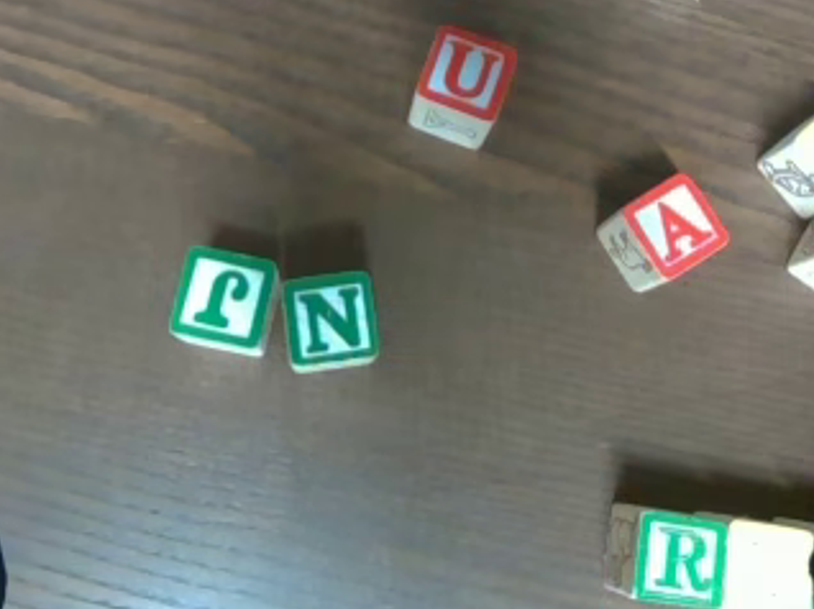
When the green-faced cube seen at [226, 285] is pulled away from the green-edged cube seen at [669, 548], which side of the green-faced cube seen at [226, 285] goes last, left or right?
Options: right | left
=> right
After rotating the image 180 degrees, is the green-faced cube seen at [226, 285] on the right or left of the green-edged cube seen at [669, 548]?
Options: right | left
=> right
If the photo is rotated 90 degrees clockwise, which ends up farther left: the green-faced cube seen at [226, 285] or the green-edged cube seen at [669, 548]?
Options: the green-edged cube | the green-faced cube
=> the green-edged cube
